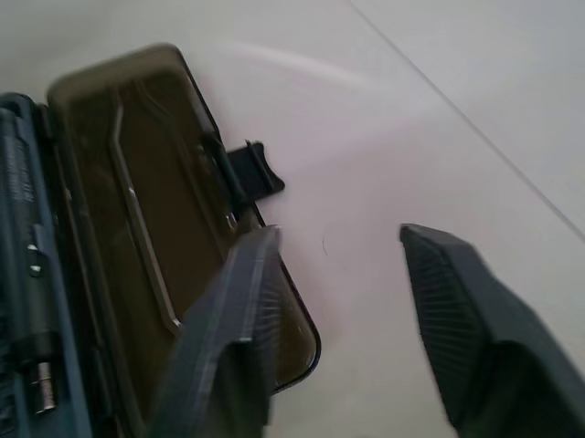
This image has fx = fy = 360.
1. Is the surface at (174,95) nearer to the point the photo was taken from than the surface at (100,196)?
No
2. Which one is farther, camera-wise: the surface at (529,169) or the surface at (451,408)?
The surface at (529,169)
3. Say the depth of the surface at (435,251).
About 3.0 in
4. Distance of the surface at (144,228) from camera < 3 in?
No
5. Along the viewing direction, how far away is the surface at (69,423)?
About 5.2 in
